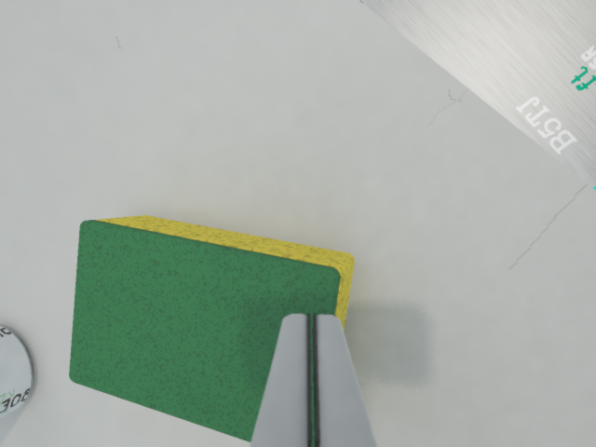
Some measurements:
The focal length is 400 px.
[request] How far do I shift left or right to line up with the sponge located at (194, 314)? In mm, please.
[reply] Left by 43 mm
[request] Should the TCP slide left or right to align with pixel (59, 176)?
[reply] Left
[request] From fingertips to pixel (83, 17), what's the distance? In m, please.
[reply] 0.202 m
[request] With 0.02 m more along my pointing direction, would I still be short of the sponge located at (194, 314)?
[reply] Yep
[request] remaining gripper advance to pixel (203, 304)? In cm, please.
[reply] 4.5 cm
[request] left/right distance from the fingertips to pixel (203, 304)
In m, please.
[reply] Left by 0.040 m
